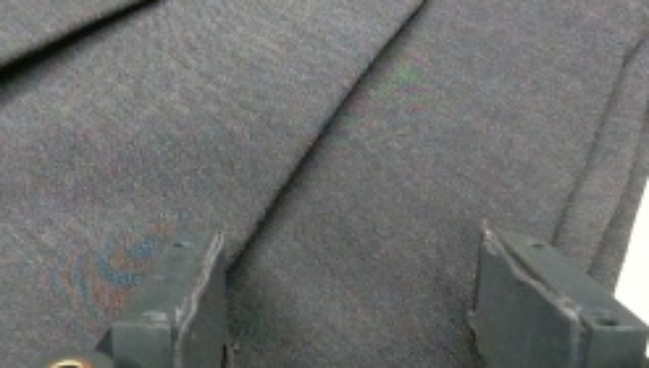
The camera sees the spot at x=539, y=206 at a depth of 0.111 meters.
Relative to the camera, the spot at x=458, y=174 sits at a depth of 0.118 meters.
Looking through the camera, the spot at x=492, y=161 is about 0.119 meters away.
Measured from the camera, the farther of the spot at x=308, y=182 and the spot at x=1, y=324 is the spot at x=308, y=182.
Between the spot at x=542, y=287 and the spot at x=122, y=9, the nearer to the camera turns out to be the spot at x=542, y=287.
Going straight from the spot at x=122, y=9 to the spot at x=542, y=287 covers 0.127 meters.
